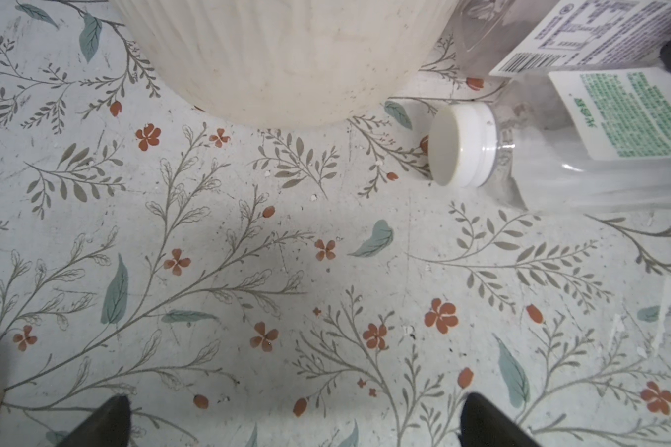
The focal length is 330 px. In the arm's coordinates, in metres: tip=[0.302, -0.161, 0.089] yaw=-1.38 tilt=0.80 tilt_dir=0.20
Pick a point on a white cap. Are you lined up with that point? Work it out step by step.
White cap: at (463, 135)
Where the gripper would land if lowered straight down: (295, 383)
Offset right in the image ≈ 0.084 m
Offset up in the image ≈ 0.106 m
Image right, in the arm's axes = (cos(yaw), sin(yaw)) = (cos(-1.38), sin(-1.38)) = (0.190, -0.982)
Image up, in the arm's axes = (-sin(yaw), cos(yaw)) = (0.982, 0.190)
Move = offset right × image right + offset up × image up = 0.084 × (0.190, -0.982) + 0.106 × (0.982, 0.190) = (0.120, -0.062) m
New position = tip + move = (0.302, -0.161) + (0.120, -0.062) = (0.422, -0.223) m
Length of the move = √(0.120² + (-0.062)²) = 0.135 m
Lined up (within 0.02 m)? 0.135 ≥ 0.02, so no
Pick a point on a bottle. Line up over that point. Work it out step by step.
Bottle: at (509, 145)
Where the gripper would land if lowered straight down: (295, 383)
Offset right in the image ≈ 0.106 m
Offset up in the image ≈ 0.102 m
Image right, in the arm's axes = (cos(yaw), sin(yaw)) = (cos(-1.38), sin(-1.38)) = (0.190, -0.982)
Image up, in the arm's axes = (-sin(yaw), cos(yaw)) = (0.982, 0.190)
Move = offset right × image right + offset up × image up = 0.106 × (0.190, -0.982) + 0.102 × (0.982, 0.190) = (0.120, -0.085) m
New position = tip + move = (0.302, -0.161) + (0.120, -0.085) = (0.422, -0.246) m
Length of the move = √(0.120² + (-0.085)²) = 0.147 m
Lined up already (within 0.02 m)? 0.147 ≥ 0.02, so no
